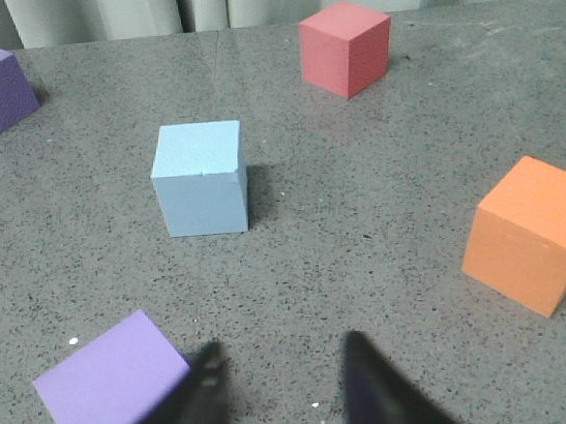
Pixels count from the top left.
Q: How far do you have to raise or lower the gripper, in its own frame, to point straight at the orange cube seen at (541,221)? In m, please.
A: 0.023 metres down
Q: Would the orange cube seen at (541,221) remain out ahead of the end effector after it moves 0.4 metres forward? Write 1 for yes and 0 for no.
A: 0
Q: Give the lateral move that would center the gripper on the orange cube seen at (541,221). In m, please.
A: 0.143 metres to the right
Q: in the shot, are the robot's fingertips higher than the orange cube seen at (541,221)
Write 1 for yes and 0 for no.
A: 0
